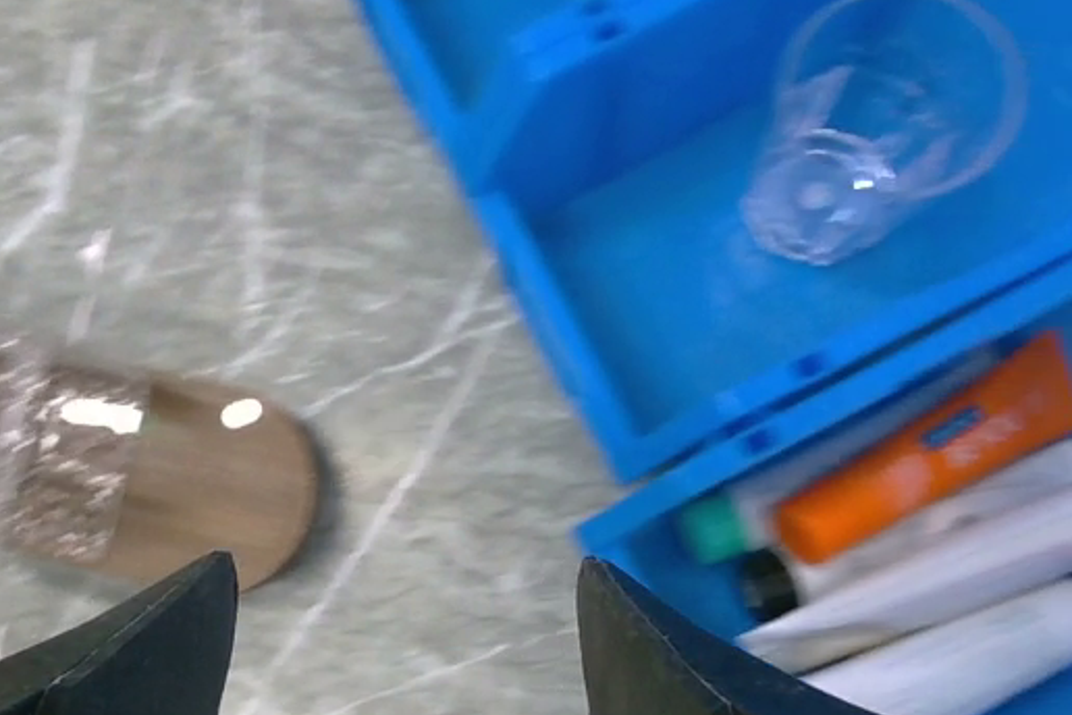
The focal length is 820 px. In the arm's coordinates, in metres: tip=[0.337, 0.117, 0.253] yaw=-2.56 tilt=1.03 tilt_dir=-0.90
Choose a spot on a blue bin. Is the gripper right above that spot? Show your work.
Blue bin: at (597, 111)
Where the gripper would land: (503, 591)
Offset right in the image ≈ 0.047 m
Offset up in the image ≈ 0.193 m
Image right, in the arm's axes = (cos(yaw), sin(yaw)) = (cos(-2.56), sin(-2.56)) = (-0.836, -0.549)
Image up, in the arm's axes = (-sin(yaw), cos(yaw)) = (0.549, -0.836)
Move = offset right × image right + offset up × image up = 0.047 × (-0.836, -0.549) + 0.193 × (0.549, -0.836) = (0.067, -0.187) m
Target = tip + move = (0.337, 0.117) + (0.067, -0.187) = (0.404, -0.070) m
Length of the move = √(0.067² + (-0.187)²) = 0.199 m
Lined up (within 0.02 m)? 0.199 ≥ 0.02, so no
